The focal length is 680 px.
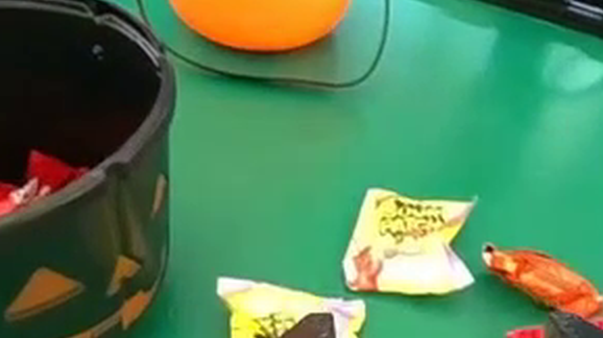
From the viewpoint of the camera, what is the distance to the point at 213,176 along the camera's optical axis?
447mm

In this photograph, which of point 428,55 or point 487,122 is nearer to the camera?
point 487,122

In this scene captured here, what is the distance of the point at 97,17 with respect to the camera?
34.3 centimetres

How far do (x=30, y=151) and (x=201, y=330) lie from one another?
0.468 feet

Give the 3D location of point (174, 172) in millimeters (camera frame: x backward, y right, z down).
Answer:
(-448, -82, 3)

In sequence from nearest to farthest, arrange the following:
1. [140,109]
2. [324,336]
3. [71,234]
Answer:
1. [324,336]
2. [71,234]
3. [140,109]

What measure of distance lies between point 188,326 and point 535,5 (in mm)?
452

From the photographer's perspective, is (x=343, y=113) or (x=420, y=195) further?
(x=343, y=113)

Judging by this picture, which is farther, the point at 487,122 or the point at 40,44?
the point at 487,122

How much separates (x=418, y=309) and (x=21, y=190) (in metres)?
0.222

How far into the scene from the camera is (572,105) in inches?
20.91

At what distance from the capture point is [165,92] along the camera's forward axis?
0.931ft

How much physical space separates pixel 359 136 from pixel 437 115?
68mm

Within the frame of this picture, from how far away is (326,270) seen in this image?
0.393 meters

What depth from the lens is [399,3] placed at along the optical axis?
0.630 metres

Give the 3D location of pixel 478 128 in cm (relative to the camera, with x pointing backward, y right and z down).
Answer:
(-50.3, 13.3, -3.0)

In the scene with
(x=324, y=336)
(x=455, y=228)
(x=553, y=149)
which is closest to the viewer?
(x=324, y=336)

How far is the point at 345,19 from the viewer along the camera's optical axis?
602 mm

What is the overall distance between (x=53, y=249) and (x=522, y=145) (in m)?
0.352

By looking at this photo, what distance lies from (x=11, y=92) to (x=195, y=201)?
119mm

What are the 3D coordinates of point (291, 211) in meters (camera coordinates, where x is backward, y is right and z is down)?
(-0.426, -0.006, 0.027)

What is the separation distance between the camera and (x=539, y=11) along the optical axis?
62.8 centimetres

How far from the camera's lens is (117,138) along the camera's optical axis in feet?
1.207
